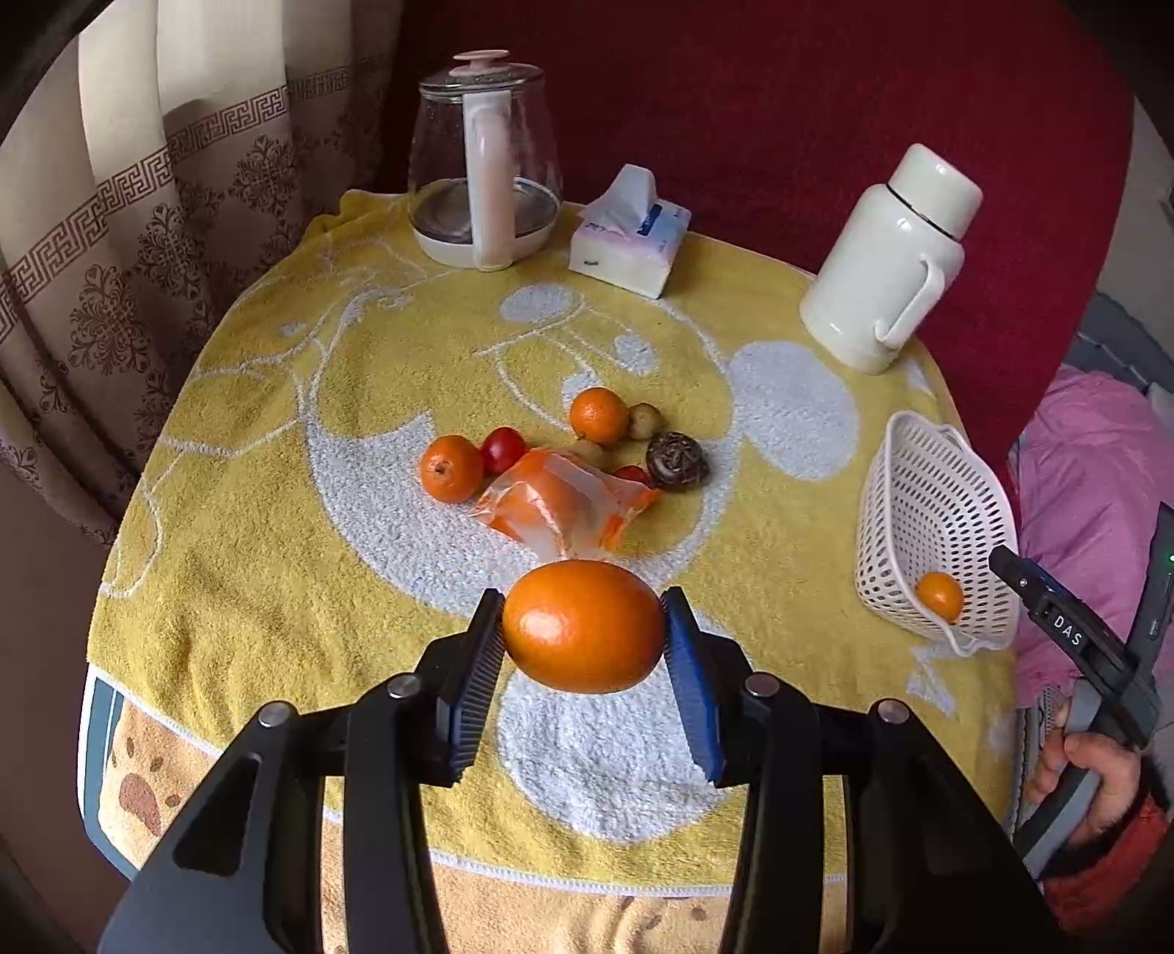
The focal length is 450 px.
To push the cream thermos jug off the nearer of the photo's left and right edges, which side of it do I poke, left or right? Left
If every pixel's x were replaced by width minus x, which side would the cream thermos jug land on, right or left? Left
